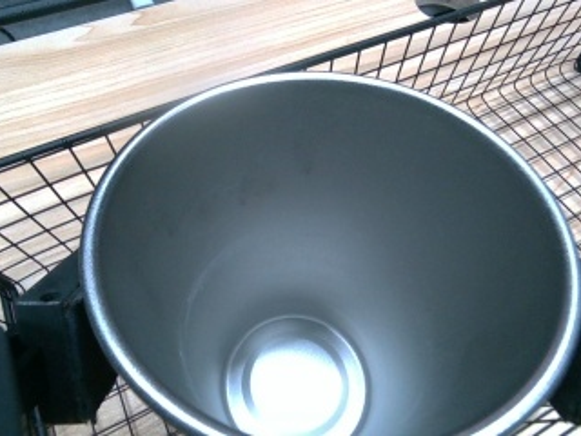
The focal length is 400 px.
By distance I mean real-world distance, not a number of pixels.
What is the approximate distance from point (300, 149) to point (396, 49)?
0.708 feet

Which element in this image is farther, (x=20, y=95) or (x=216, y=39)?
(x=216, y=39)

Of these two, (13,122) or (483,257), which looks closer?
(483,257)

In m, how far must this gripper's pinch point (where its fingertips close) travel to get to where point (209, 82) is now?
0.17

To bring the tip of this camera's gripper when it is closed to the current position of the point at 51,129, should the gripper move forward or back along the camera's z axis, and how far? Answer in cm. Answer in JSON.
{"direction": "forward", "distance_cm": 10.8}

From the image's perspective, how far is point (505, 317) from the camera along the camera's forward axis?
0.241ft

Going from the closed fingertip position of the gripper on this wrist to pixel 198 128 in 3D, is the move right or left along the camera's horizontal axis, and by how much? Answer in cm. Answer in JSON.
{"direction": "left", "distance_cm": 2.3}

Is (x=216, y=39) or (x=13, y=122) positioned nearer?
(x=13, y=122)

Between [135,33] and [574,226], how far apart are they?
29.1cm

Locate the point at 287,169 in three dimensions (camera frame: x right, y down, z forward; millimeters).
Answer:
(-1, -12, 96)

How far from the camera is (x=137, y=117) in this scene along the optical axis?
133mm

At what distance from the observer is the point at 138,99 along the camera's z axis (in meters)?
0.24

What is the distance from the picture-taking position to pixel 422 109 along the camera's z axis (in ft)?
0.26

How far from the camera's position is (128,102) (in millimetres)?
235

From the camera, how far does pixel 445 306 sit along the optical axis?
0.301ft

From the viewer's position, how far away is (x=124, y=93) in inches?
9.37

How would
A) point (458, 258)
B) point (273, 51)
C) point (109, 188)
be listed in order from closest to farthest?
point (109, 188)
point (458, 258)
point (273, 51)

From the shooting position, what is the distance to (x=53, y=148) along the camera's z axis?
12.6 cm

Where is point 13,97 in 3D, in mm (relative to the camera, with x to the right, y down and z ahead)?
(-170, -74, 232)

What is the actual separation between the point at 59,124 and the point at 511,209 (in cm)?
23.7

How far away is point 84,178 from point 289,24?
17.4 centimetres

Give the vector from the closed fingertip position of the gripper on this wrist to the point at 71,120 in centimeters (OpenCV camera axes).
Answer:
(-13.4, -6.5, 11.2)

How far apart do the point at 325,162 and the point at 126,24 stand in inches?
9.69

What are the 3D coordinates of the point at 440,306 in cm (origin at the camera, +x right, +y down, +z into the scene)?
(3.5, 2.1, 9.3)

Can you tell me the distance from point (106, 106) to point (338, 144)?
7.62 inches

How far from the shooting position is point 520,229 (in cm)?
7.3

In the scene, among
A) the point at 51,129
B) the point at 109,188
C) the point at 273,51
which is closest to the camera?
the point at 109,188
